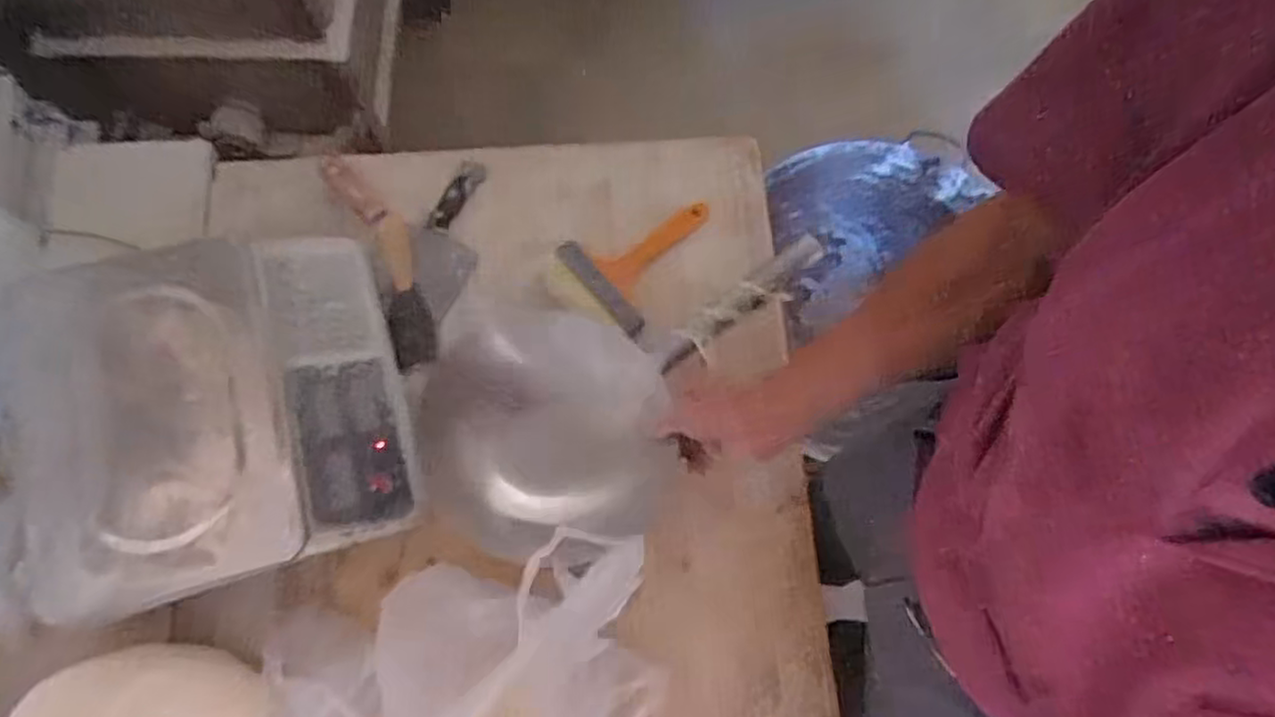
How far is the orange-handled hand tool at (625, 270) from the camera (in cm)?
82.5
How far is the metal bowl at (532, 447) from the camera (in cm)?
69.0
